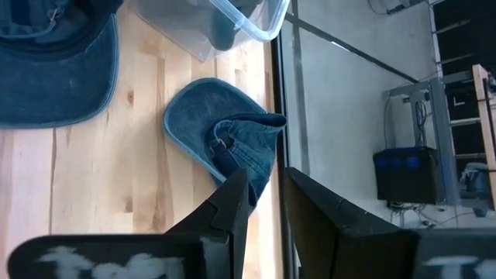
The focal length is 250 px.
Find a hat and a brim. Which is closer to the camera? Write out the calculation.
Hat: pixel (221, 127), depth ≈ 40.6 cm
Brim: pixel (56, 92), depth ≈ 28.4 cm
Depths: 28.4 < 40.6
Answer: brim
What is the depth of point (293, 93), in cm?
184.9
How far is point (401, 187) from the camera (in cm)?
226.7
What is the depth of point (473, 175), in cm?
249.0
